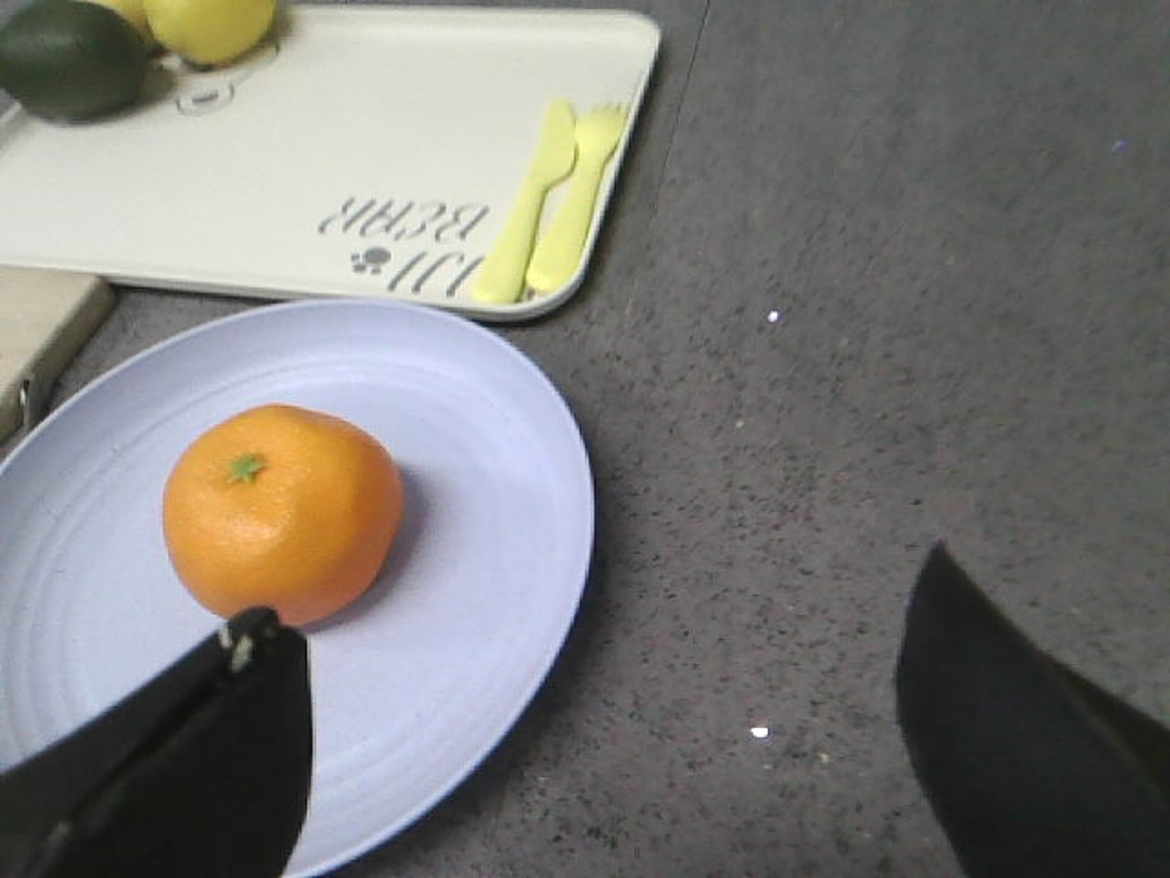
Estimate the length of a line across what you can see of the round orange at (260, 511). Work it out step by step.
Actual size ≈ 7.3 cm
Opposite edges: (163, 499), (397, 528)
Apparent size = √((397 − 163)² + (528 − 499)²) = 236 px
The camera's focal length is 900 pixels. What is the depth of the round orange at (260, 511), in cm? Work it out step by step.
Depth = focal length × actual size / apparent size = 900 × 7.3 / 236 = 27.8 cm
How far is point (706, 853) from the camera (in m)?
0.257
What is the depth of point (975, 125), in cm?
45.4
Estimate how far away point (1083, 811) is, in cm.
7.6
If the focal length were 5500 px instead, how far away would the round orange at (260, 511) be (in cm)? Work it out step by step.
Depth = focal length × actual size / apparent size = 5500 × 7.3 / 236 = 170.1 cm
